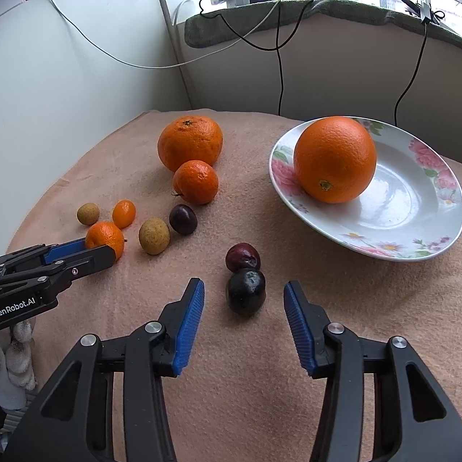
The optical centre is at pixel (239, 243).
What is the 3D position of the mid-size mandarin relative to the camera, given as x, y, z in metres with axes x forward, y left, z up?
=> (0.175, 0.036, 0.037)
